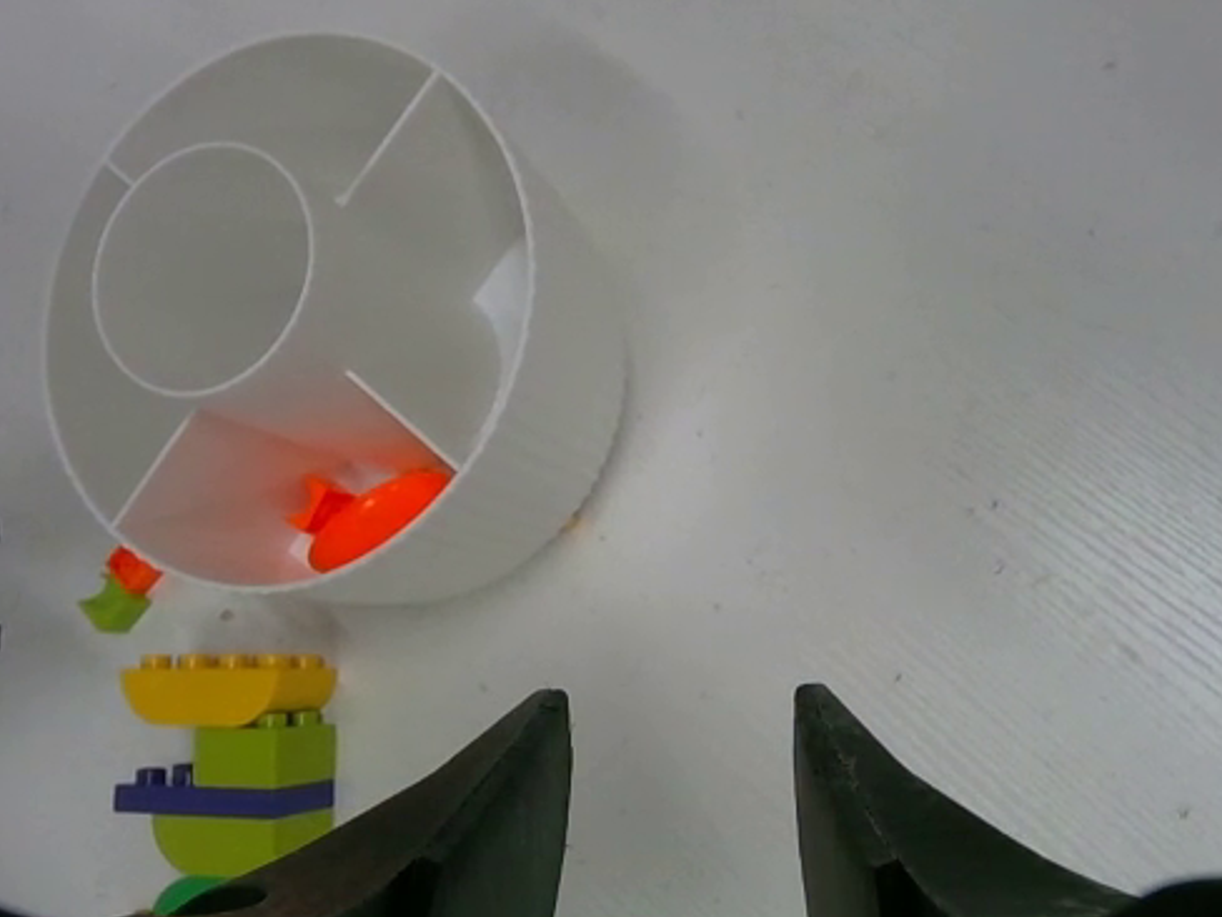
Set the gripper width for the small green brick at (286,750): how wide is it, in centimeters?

2.2 centimeters

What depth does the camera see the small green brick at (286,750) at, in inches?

Somewhere near 12.6 inches.

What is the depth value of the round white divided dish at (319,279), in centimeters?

It's roughly 22.3 centimeters from the lens.

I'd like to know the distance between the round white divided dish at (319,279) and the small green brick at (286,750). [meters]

0.164 meters or so.

